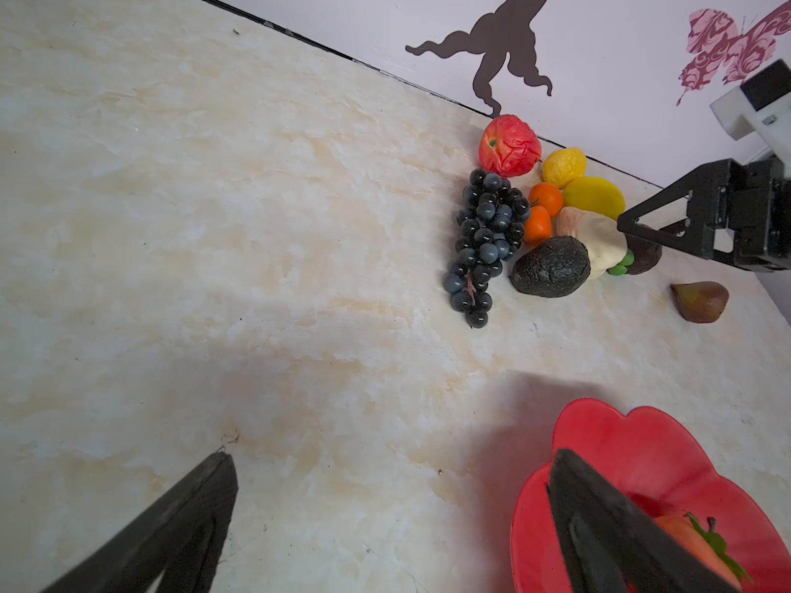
The dark fruit seen at (477, 317) is where the red flower-shaped dish seen at (642, 449) has to end up. Which way does it move, left or right?
Answer: Left.
Toward the dark fruit seen at (477, 317) in the image: is the red flower-shaped dish seen at (642, 449) moved up or down?
Answer: Up.
